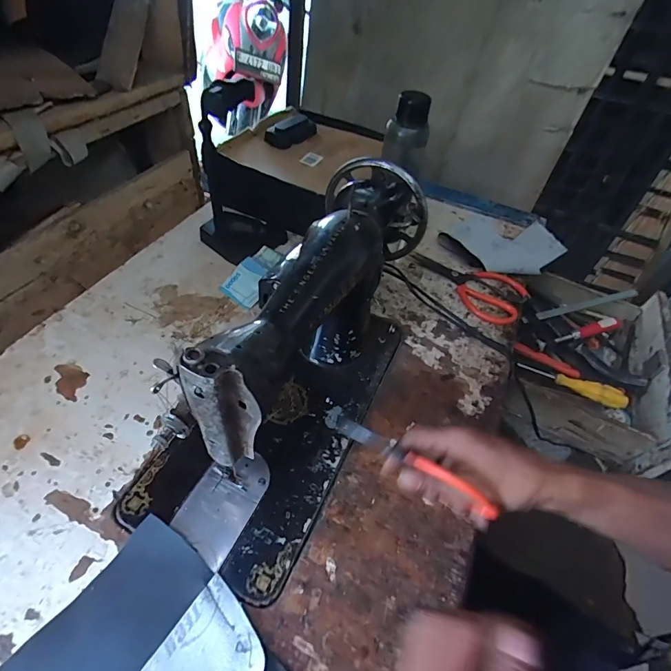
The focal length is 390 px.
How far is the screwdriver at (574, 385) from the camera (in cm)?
65.2
